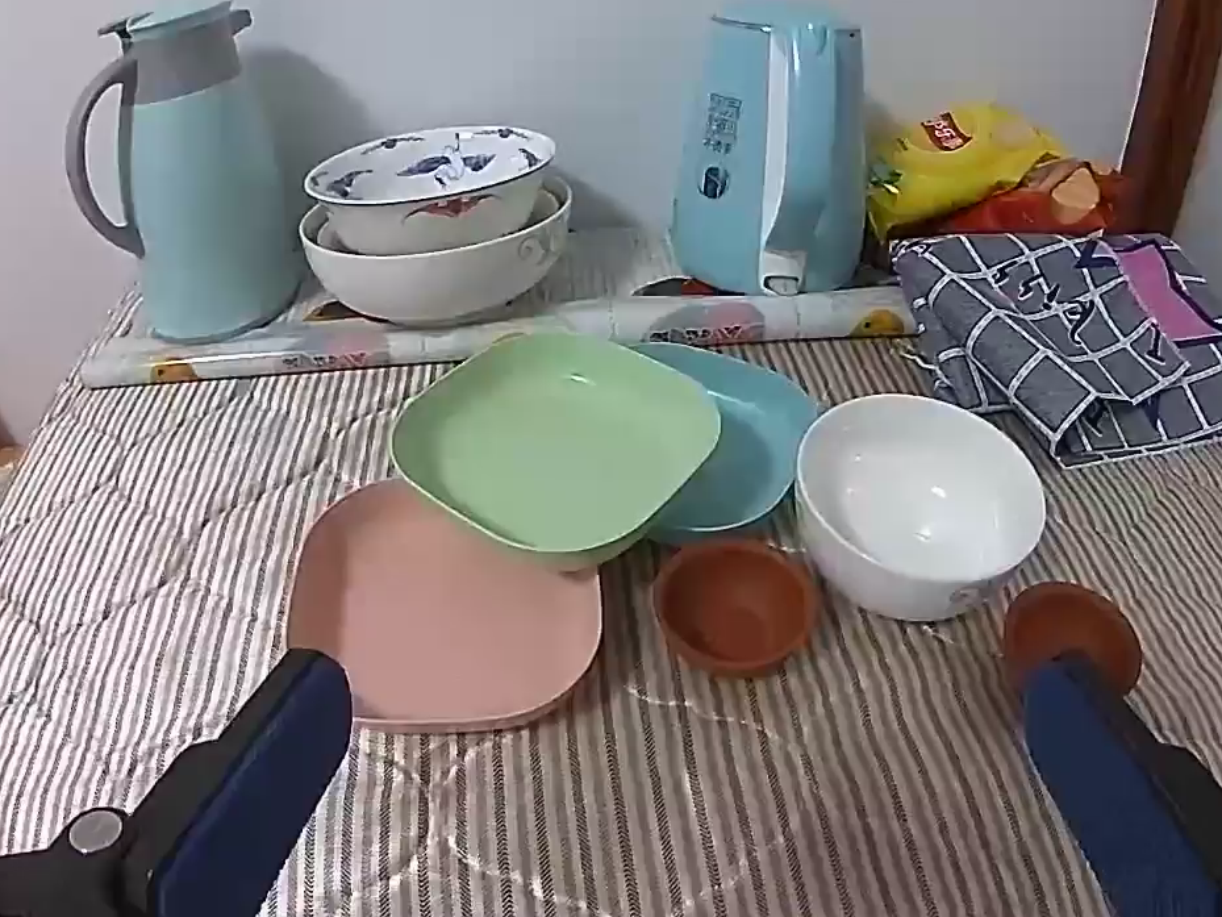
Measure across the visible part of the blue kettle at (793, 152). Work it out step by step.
True size ≈ 13.1 cm
Endpoints: (685, 136), (866, 163)
Size in pixels = sqrt((866 - 685)^2 + (163 - 136)^2) = 183 px
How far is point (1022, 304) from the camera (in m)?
0.521
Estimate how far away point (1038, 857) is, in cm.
28.1
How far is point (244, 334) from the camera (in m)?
0.530
